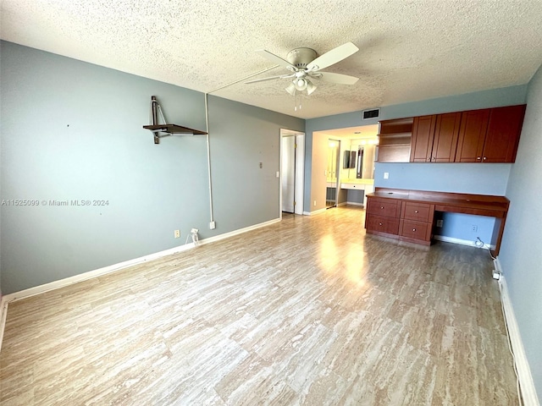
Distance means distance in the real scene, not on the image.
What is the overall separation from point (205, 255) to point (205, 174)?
53.9 inches

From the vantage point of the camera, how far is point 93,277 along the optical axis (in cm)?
267

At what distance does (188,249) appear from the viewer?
3.54 m

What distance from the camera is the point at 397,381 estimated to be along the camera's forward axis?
1.38 meters

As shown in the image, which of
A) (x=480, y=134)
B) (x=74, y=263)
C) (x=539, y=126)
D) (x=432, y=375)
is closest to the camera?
(x=432, y=375)

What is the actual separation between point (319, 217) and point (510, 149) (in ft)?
11.9

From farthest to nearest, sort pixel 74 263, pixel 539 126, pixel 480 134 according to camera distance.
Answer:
pixel 480 134, pixel 74 263, pixel 539 126

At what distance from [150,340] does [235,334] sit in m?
0.68

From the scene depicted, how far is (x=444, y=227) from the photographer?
3961 mm

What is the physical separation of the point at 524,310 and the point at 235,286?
2497mm

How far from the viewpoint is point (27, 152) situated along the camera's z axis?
2189 millimetres

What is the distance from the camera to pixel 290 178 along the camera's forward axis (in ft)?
20.1

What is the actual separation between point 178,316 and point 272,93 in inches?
134

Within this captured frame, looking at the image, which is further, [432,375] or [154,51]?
[154,51]

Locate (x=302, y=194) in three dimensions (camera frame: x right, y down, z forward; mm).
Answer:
(893, -250, 6023)

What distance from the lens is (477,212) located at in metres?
3.12

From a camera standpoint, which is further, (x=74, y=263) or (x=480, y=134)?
(x=480, y=134)

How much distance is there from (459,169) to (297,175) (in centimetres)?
338

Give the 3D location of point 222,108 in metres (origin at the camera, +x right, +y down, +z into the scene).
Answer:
(-0.87, -1.68, 3.81)

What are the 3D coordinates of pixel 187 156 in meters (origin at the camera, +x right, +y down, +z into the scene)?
(-1.34, -0.74, 3.43)

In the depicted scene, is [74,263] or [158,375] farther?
[74,263]

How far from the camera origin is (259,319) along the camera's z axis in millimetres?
1950

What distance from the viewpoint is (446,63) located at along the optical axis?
2.43 meters
